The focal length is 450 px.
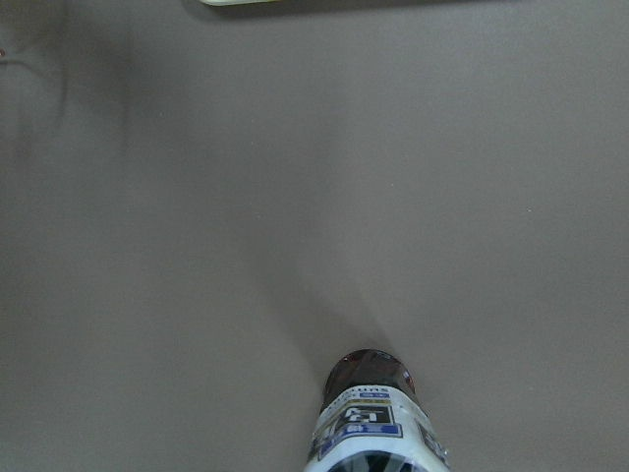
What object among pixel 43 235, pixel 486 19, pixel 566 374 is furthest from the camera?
pixel 43 235

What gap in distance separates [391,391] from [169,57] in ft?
1.025

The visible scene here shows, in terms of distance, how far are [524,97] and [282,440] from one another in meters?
0.321

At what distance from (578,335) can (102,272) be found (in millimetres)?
371

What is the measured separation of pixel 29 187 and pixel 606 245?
46.1cm

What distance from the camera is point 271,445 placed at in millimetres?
349

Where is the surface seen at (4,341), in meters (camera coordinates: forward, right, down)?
(0.375, -0.258, 0.089)

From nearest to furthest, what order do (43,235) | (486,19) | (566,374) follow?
1. (566,374)
2. (486,19)
3. (43,235)

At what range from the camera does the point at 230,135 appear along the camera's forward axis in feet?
1.208

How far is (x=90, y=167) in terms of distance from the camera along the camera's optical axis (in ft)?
1.241

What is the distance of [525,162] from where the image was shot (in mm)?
345

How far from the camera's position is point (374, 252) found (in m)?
0.351

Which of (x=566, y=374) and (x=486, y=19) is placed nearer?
(x=566, y=374)

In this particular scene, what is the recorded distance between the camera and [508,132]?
1.139ft

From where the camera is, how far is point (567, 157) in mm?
342

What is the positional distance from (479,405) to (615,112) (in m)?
0.242

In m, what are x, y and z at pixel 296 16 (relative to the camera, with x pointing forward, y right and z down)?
(0.370, -0.016, -0.178)

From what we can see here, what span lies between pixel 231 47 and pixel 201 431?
1.011 ft

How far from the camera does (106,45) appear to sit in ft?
1.261

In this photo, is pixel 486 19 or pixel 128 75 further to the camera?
pixel 128 75

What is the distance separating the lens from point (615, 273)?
333 millimetres

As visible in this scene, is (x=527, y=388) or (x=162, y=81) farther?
(x=162, y=81)

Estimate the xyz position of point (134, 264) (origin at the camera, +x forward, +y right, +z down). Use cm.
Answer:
(36.9, -14.7, 2.4)
